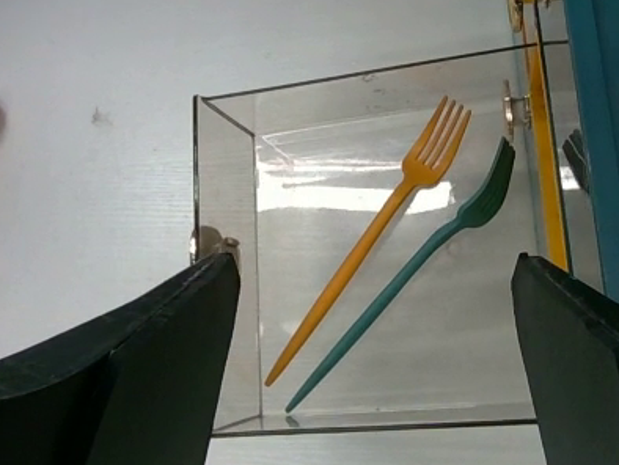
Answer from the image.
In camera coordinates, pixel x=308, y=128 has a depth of 43.8 centimetres.
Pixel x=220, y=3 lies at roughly 47.5 centimetres from the camera.
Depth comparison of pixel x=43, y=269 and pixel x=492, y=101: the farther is pixel x=43, y=269.
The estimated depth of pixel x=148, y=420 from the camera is 10.0 centimetres.
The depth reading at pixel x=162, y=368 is 10.6 centimetres.
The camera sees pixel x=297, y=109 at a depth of 32.4 centimetres.
